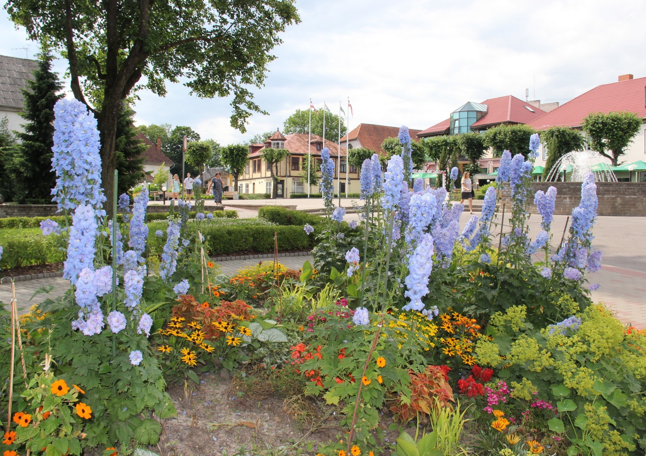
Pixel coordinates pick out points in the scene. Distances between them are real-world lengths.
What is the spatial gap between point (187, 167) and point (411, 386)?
67502 millimetres

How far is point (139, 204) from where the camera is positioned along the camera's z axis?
11.4 ft

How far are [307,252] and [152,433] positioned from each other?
8108 millimetres

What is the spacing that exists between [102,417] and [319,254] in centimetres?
325

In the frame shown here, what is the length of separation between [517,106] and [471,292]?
51897 mm

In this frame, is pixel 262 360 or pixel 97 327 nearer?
pixel 97 327

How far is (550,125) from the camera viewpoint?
41.3 m

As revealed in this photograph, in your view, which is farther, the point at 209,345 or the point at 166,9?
the point at 166,9

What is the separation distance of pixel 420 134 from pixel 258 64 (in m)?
45.8

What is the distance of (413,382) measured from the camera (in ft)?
8.86

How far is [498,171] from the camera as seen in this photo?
422cm

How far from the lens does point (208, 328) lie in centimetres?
297

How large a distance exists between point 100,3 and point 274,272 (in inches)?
472

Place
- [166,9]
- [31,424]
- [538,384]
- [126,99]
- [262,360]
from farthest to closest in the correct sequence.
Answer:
[126,99] → [166,9] → [262,360] → [538,384] → [31,424]

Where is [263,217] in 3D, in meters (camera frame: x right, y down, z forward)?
(-1.88, -0.35, 13.50)

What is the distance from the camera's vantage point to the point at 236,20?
1311 centimetres

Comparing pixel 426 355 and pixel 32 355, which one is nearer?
pixel 32 355

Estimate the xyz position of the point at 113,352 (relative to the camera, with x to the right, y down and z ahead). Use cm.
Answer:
(-117, 69, 237)

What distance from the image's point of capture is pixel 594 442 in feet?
7.79

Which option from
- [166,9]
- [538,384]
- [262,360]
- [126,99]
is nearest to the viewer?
[538,384]

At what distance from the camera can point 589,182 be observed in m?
3.61

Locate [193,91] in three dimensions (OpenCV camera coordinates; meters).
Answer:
(-4.42, -4.66, 14.51)

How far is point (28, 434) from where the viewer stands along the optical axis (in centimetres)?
203
